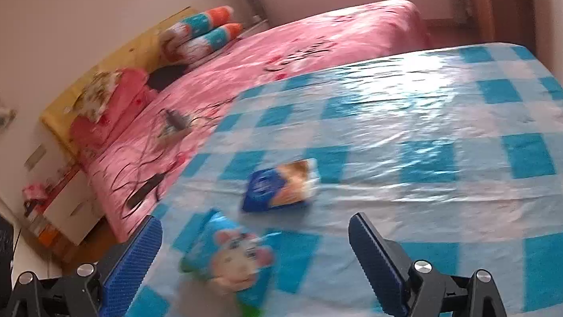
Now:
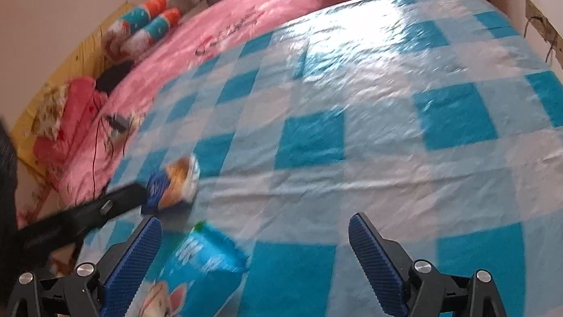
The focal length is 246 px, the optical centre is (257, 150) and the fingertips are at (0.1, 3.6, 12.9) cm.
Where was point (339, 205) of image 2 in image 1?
[458, 213]
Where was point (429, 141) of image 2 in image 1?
[515, 172]
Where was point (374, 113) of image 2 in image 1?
[475, 147]
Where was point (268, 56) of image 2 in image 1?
[365, 85]
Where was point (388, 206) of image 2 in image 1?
[491, 215]
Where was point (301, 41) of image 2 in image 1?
[397, 77]
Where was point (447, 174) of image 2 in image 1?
[527, 195]
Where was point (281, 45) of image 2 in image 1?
[375, 77]
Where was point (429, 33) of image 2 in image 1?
[508, 89]
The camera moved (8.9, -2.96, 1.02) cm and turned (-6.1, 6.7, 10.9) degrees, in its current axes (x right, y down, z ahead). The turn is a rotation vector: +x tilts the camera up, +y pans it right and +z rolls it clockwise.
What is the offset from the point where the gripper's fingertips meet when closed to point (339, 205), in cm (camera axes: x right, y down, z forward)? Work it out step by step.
Same point in image 1: (458, 213)
Lens distortion: too large to triangulate
Estimated depth ≈ 14.4 cm
Right of the camera ≈ 5.0 cm
Down from the camera ≈ 3.4 cm
From the fingertips = (right, down, depth) - fingertips = (5.0, 3.4, 14.4) - (0.1, 3.6, 12.9) = (4.9, -0.2, 1.5) cm
Between the fingers? maybe
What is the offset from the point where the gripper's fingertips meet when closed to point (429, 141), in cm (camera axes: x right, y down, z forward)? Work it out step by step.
Same point in image 1: (515, 172)
Lens distortion: too large to triangulate
Estimated depth ≈ 13.1 cm
Right of the camera ≈ 11.1 cm
Down from the camera ≈ -0.5 cm
From the fingertips = (right, down, depth) - fingertips = (11.1, -0.5, 13.1) - (0.1, 3.6, 12.9) = (11.0, -4.1, 0.2) cm
Between the fingers? no
